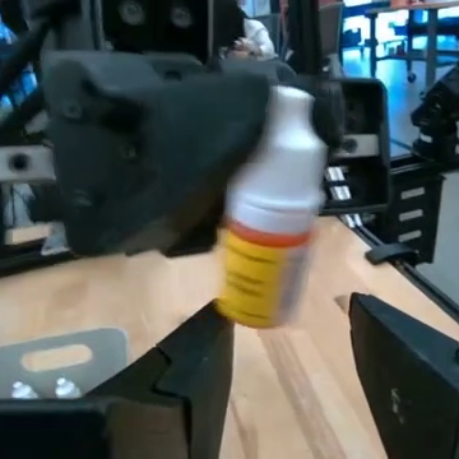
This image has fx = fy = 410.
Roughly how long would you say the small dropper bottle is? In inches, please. roughly 1.9 inches
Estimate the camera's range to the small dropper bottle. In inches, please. roughly 3.1 inches
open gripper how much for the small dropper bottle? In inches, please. roughly 0.7 inches
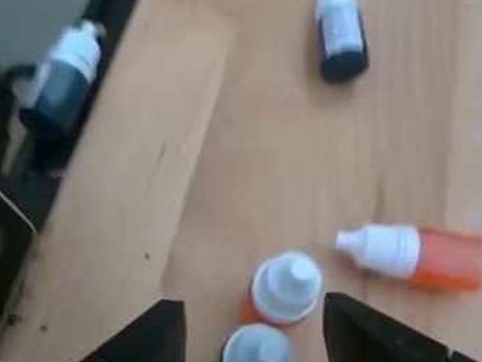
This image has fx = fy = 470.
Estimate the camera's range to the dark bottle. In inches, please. roughly 6.5 inches
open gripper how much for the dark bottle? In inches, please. roughly 0.7 inches
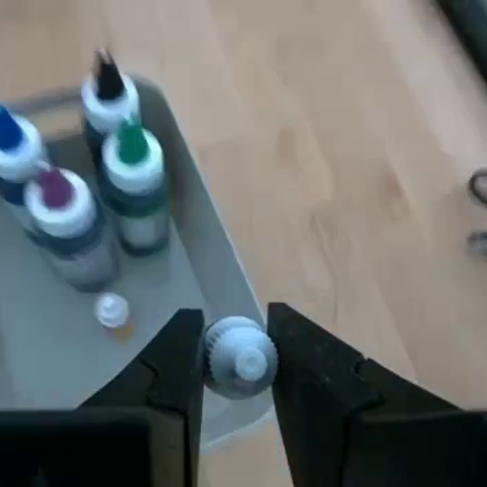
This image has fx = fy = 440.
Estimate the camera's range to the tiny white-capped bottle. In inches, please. roughly 10.0 inches
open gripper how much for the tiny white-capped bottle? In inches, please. roughly 0.8 inches
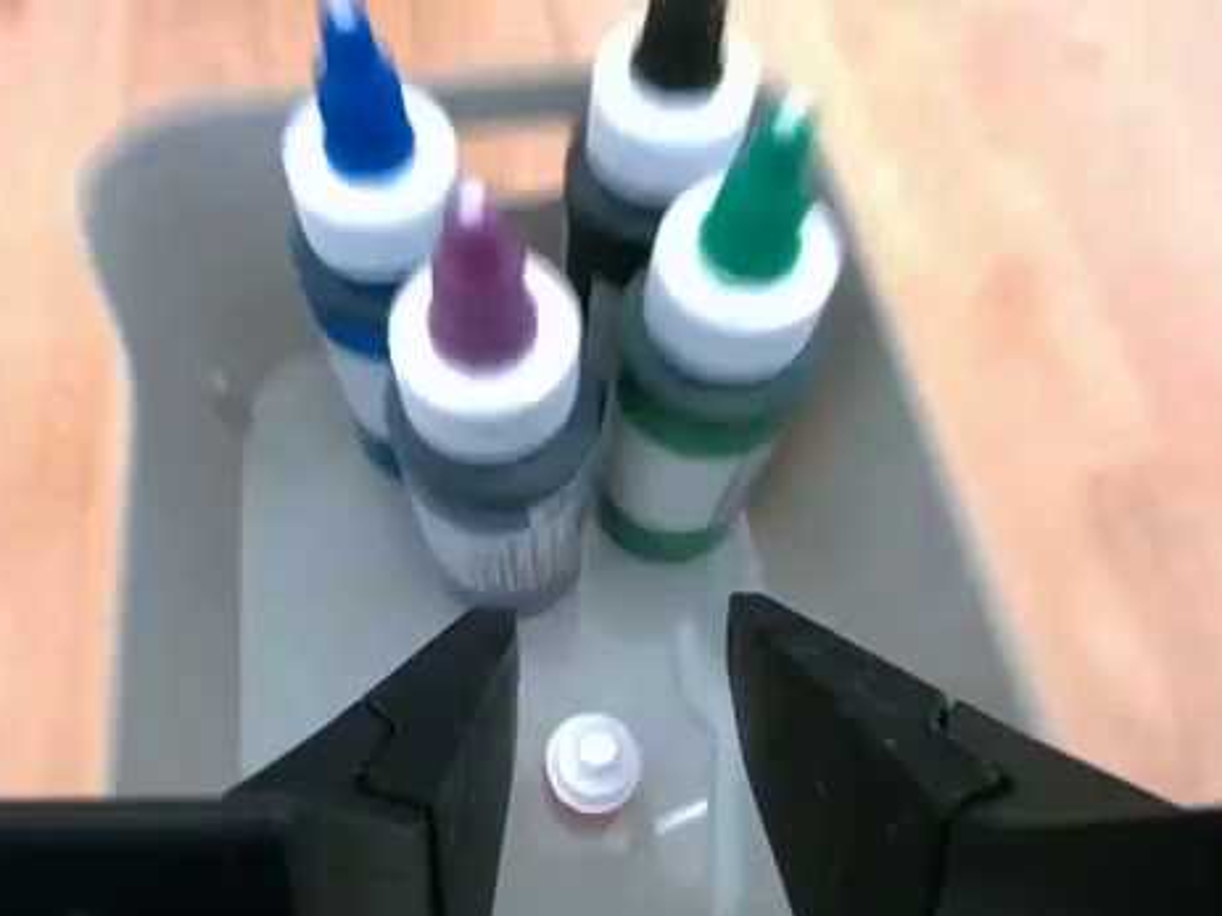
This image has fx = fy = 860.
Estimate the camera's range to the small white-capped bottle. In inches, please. roughly 7.0 inches
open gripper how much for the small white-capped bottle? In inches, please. roughly 0.8 inches
